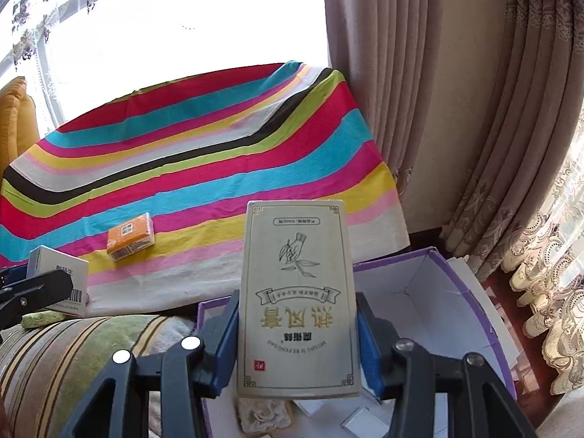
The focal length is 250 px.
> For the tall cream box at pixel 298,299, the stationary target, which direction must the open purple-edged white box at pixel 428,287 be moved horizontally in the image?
left
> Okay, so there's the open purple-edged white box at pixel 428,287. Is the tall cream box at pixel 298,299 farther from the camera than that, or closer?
closer
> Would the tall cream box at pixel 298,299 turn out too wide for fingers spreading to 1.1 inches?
yes
